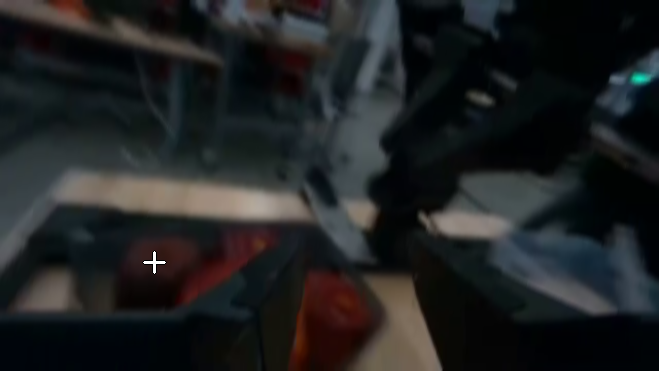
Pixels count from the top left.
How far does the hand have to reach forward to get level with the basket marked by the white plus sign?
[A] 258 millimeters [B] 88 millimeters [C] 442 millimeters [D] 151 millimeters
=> B
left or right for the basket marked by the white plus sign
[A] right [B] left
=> B
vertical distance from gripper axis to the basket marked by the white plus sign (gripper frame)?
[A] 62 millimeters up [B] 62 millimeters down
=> B
